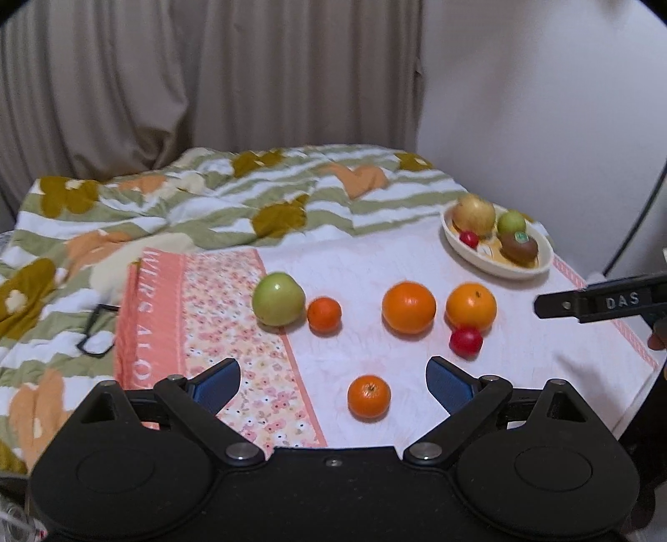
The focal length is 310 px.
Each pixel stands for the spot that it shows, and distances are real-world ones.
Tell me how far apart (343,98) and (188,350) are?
4.683 feet

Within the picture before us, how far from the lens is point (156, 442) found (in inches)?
2.25

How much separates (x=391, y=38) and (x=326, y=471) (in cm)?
166.2

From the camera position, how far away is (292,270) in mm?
394

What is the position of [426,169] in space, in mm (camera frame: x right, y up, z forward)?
(371, 484, 1146)

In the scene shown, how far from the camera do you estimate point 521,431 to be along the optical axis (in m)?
0.061

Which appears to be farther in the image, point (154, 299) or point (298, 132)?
point (298, 132)

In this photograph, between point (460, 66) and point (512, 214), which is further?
point (460, 66)

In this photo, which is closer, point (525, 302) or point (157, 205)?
point (525, 302)

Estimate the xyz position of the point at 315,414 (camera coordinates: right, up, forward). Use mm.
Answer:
(-16, -107, 256)

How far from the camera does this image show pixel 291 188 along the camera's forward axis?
0.941 metres

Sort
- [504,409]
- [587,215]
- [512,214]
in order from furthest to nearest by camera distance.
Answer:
1. [587,215]
2. [512,214]
3. [504,409]

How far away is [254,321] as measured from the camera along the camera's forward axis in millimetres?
331

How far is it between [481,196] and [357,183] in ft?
1.863

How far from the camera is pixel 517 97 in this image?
798mm

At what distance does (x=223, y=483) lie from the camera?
5.0cm

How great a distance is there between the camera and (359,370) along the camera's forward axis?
29.1cm

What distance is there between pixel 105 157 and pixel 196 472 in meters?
1.425

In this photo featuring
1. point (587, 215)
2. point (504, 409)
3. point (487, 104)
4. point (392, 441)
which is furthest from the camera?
point (487, 104)

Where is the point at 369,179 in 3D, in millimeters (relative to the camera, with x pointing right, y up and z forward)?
(121, 377, 1005)

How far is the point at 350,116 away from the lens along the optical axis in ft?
4.557

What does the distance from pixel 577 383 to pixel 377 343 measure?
0.822 ft

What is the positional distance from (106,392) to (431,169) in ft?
4.280
